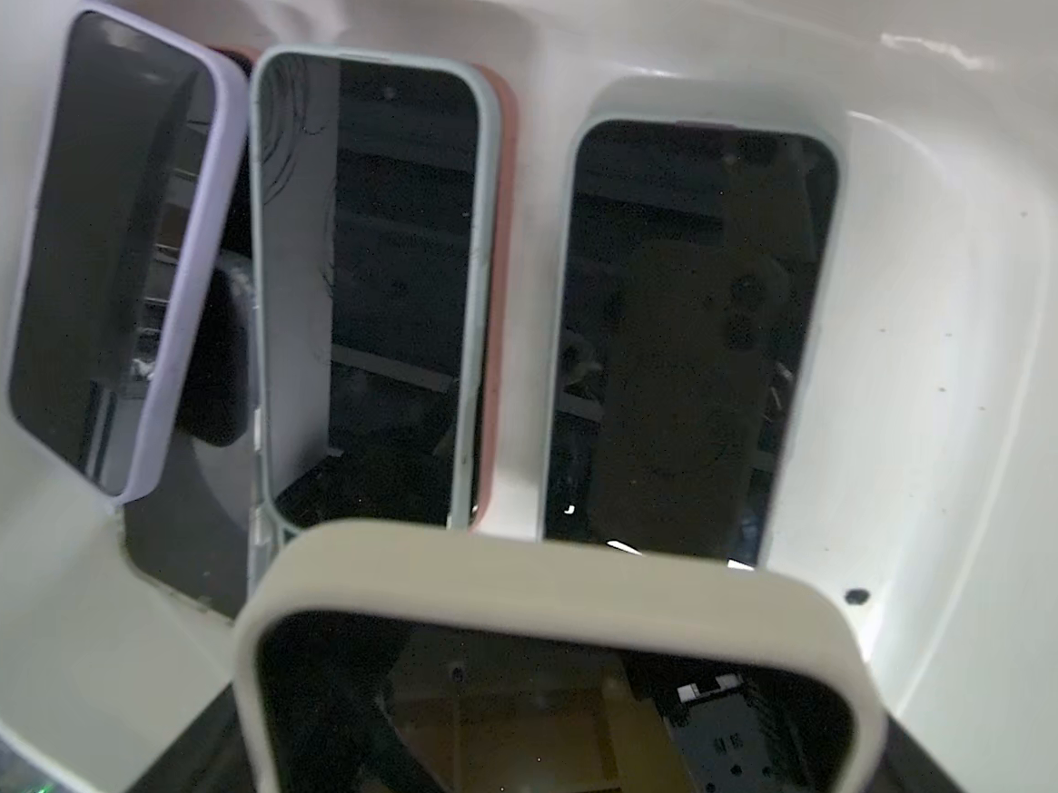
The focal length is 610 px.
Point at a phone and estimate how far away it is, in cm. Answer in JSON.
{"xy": [146, 139], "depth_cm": 19.5}
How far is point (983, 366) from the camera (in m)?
0.162
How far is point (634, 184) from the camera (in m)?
0.170
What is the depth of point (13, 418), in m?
0.234
